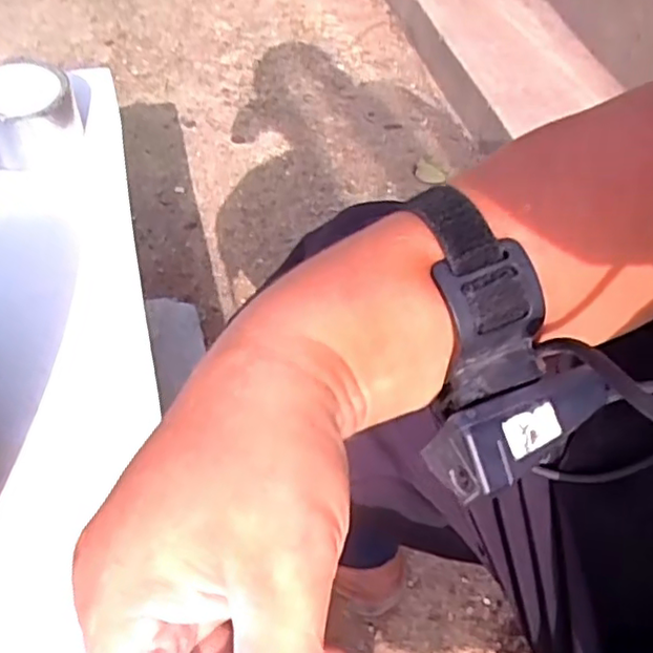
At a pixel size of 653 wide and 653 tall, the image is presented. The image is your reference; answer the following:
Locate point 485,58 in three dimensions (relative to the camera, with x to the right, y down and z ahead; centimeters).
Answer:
(28.4, -47.8, 120.9)

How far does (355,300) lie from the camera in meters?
0.217

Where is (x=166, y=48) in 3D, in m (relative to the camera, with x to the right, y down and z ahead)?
(-0.323, -0.559, 1.358)

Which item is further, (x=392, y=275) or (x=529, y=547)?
(x=529, y=547)

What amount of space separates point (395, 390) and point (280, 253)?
81.0 centimetres

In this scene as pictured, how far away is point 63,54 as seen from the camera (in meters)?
1.321

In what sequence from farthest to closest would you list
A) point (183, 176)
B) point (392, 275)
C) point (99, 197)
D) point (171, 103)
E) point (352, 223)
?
point (171, 103), point (183, 176), point (99, 197), point (352, 223), point (392, 275)

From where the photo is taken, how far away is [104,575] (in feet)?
0.571

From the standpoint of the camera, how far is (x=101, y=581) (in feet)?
0.572

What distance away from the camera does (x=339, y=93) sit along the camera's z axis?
51.14 inches

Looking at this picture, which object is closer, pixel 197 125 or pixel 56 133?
pixel 56 133

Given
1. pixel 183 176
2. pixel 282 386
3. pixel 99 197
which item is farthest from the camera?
pixel 183 176

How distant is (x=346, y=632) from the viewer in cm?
70.4

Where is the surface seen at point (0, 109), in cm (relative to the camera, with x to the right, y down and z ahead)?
(-28.1, -18.7, 57.9)

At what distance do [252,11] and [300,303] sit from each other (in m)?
1.474

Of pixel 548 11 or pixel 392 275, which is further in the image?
pixel 548 11

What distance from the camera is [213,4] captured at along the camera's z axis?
1489 millimetres

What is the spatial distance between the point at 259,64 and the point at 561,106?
1.898 feet

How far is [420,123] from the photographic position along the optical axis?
4.111 feet

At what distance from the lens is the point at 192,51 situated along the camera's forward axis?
4.468 feet

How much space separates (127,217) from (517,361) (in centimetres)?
38.6

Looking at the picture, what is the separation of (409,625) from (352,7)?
1.286 m

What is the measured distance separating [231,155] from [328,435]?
1015 mm
